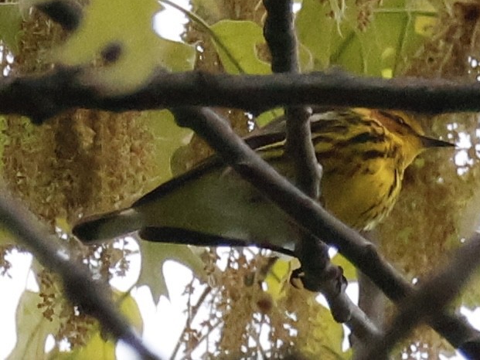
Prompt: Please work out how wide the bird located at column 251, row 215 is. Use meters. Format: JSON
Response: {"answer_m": 0.039}

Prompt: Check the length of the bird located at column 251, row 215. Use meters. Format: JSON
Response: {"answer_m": 0.123}

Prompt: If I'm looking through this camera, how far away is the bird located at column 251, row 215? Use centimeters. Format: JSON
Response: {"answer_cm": 52.7}

